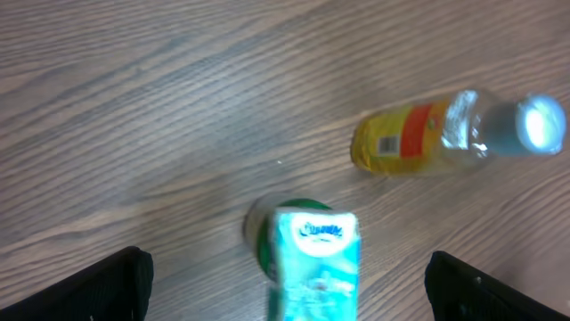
Measure the gap from the fingertips to the bottle at pixel (x=436, y=136). -> 148 millimeters
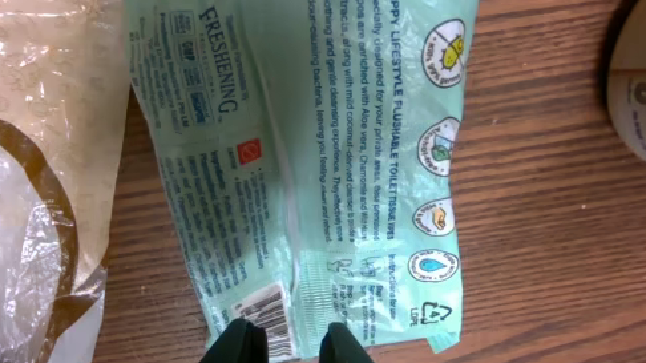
Measure the gap from the fingertips to the teal packet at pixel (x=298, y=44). -> 63 millimeters
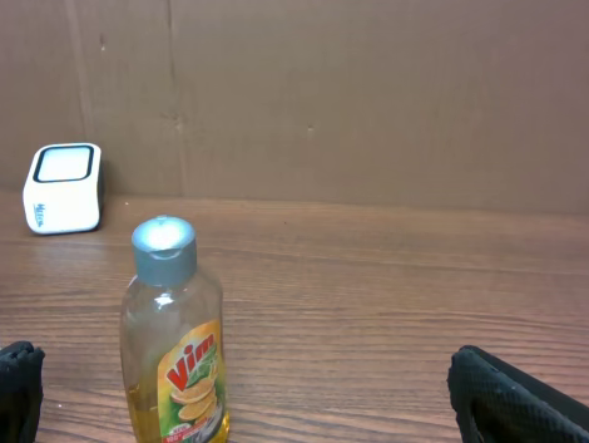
Measure the gap from the fingertips to the bottle. -> 122 millimeters
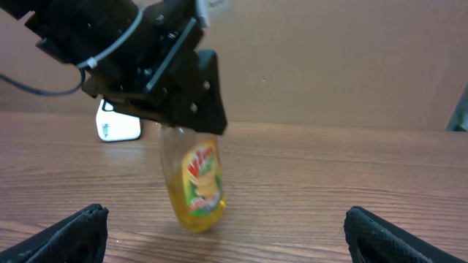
Measure the gap from the fingertips to the bottle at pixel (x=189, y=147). -> 120 millimeters
